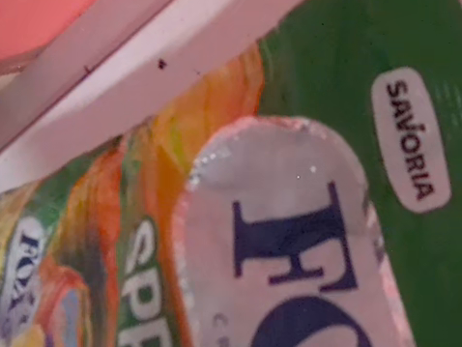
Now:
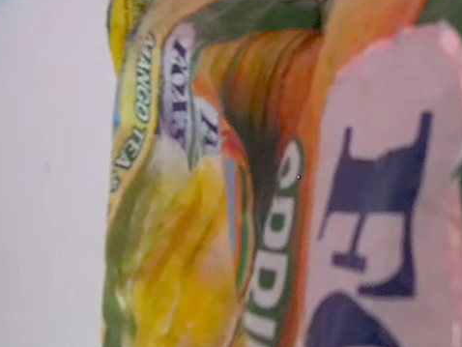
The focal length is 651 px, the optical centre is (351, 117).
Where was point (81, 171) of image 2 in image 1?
out of view
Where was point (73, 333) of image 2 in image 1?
out of view
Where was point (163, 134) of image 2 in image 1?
moved
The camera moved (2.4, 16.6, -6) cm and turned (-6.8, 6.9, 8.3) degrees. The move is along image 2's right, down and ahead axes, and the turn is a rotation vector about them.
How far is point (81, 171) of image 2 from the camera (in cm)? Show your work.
Match in image 1: out of view, so can't triangulate
Depth by eye ≈ 24.4 cm
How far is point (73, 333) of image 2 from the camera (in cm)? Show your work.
Match in image 1: out of view, so can't triangulate
Depth by eye ≈ 25.5 cm
